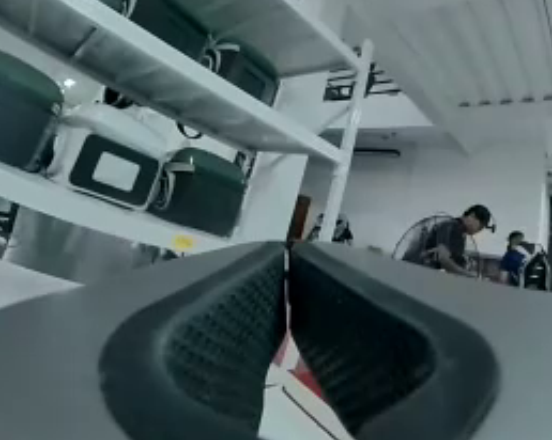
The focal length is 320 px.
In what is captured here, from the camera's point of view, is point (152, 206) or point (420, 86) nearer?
point (152, 206)

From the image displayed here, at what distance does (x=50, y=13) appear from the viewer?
0.732 m

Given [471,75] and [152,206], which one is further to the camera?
[471,75]

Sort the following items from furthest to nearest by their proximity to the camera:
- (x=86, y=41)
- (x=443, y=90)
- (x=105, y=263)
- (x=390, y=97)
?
1. (x=390, y=97)
2. (x=105, y=263)
3. (x=443, y=90)
4. (x=86, y=41)

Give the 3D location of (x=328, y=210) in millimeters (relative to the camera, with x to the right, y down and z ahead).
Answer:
(226, -36, 1437)

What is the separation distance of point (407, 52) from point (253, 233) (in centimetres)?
244.0

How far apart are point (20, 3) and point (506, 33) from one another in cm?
337.5

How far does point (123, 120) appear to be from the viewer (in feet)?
2.953

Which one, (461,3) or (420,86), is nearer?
(461,3)

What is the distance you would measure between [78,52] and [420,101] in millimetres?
3620

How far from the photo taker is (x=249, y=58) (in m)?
1.110

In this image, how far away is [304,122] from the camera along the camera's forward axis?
6.412 feet

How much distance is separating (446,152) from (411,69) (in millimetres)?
2884

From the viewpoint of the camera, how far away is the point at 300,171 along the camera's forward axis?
1986 millimetres

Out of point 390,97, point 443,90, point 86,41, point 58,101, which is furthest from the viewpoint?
point 390,97

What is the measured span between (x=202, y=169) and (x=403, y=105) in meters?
4.462

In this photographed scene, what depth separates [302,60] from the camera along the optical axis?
151.2cm

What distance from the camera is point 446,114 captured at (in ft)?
12.229

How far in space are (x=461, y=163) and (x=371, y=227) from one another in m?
1.983

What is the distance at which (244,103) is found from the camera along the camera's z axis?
993 millimetres

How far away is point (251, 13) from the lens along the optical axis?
1.181 meters

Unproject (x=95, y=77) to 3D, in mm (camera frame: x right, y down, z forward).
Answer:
(-790, -547, 1195)

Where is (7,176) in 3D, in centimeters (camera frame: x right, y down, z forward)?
(-57.6, -4.6, 60.5)
